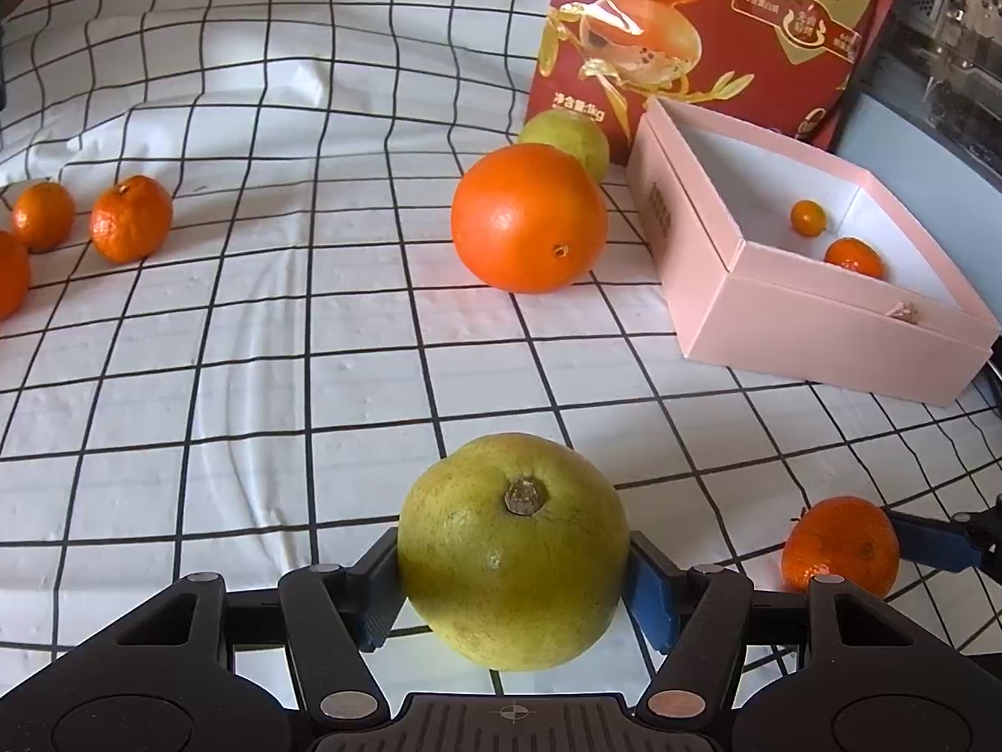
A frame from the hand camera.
Prompt: Which way must the camera pan, left or right, for the red bag at (752, 21) to leave the frame without ever passing the middle?
Response: left

Prompt: Would the red bag at (752, 21) sit on the left once the photo is rotated through 180 degrees?
Response: yes

Prompt: First claim: the yellow-green round fruit at (512, 530) is not nearer the camera than the mandarin at (529, 212). Second claim: the mandarin at (529, 212) is not nearer the camera than the yellow-green round fruit at (512, 530). Which is mistaken, the first claim or the second claim?
Response: the first claim

